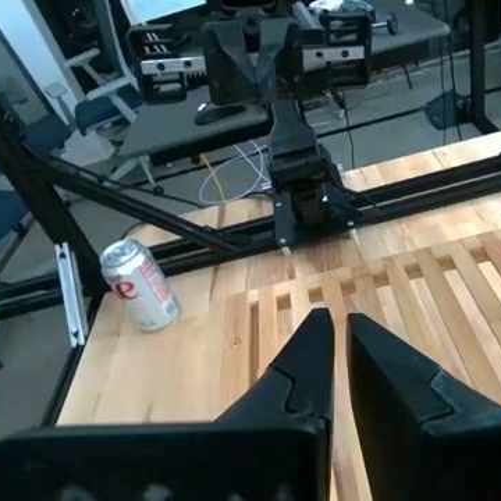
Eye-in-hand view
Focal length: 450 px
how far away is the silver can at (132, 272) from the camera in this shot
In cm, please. 57.1 cm
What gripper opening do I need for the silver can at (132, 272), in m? 0.062 m
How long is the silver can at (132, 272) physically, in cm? 13.2 cm
